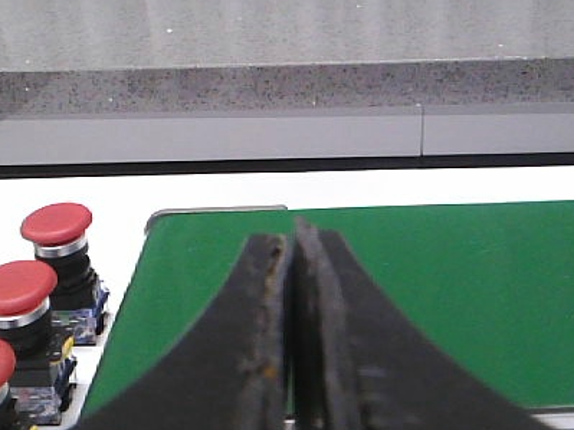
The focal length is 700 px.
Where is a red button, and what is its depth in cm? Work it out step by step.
Position in the image: (59, 223)
Edges: (22, 224), (89, 224)
Size in the image = 89 - 22 = 67 px
Real size ≈ 3.6 cm
Distance = focal length · real size / size in the image = 700 · 3.6 / 67 = 37.6 cm
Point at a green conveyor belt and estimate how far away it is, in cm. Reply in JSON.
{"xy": [570, 302], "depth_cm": 31.3}
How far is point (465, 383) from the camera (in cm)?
7.1
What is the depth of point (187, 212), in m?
0.399
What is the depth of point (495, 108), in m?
0.570
